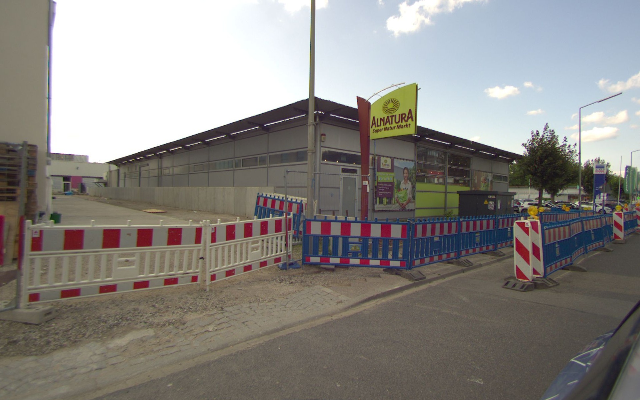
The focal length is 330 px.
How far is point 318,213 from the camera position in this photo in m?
10.1

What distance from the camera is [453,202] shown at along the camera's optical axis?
2235 cm

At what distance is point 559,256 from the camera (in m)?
6.88

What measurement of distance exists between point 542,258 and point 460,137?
1491 centimetres

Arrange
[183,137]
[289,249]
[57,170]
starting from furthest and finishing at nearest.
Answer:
1. [57,170]
2. [183,137]
3. [289,249]

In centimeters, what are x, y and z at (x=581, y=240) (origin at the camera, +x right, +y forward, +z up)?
(694, 866, -112)

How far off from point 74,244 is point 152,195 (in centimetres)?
2110

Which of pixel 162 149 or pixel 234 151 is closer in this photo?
pixel 234 151

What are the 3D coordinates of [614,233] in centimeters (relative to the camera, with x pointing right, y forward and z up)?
(1110, 1231, -135)

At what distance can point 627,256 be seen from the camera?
9166 millimetres

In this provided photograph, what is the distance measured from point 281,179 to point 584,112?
23986 millimetres

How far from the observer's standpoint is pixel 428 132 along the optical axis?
17531mm

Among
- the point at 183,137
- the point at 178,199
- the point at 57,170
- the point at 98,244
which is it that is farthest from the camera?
the point at 57,170

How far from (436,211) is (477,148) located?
21.2 feet

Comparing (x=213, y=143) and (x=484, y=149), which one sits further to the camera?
(x=484, y=149)

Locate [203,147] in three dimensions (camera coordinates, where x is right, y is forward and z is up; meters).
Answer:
(-7.96, 23.45, 3.31)

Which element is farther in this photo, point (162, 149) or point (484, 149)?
point (162, 149)

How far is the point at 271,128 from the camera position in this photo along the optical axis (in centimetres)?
1691

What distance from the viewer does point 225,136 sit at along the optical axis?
66.4ft

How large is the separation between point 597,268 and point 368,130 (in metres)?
8.03

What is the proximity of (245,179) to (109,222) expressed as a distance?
938cm

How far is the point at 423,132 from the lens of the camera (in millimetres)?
18670

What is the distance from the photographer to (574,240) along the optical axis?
7.61m
